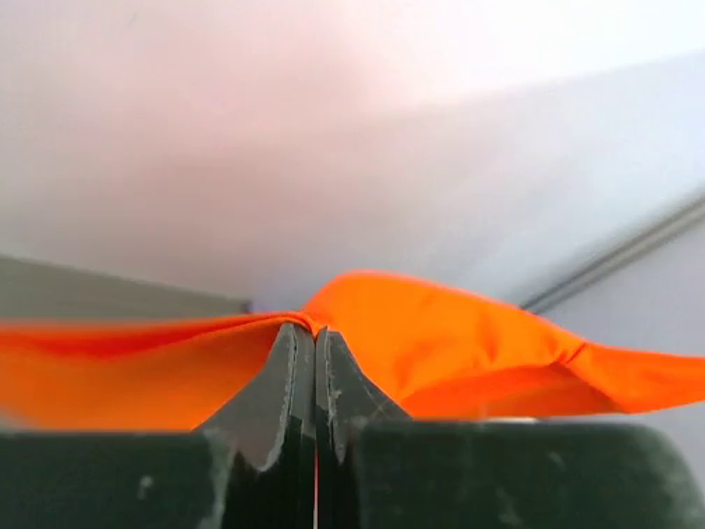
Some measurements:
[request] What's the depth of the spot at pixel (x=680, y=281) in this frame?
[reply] approx. 33.7 inches
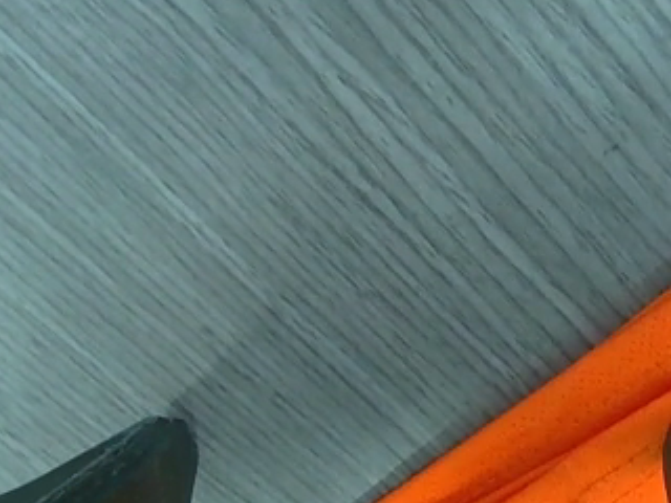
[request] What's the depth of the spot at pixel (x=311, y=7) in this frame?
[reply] approx. 5.5 inches
